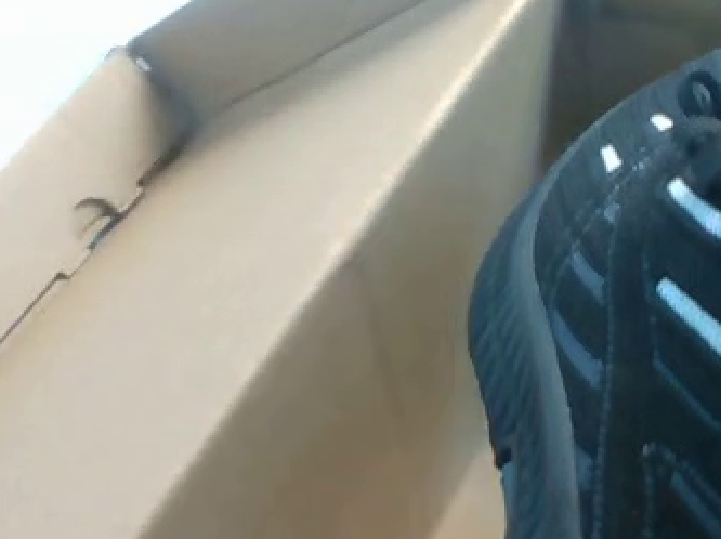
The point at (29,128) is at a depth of 0.47 m.
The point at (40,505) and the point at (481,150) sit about 0.14 m from each other.
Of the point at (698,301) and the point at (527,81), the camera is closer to the point at (698,301).
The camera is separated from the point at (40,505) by 0.29 m.
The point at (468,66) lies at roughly 0.34 m from the camera.
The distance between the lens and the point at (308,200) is 0.34 m.
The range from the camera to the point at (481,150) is 0.35 m.
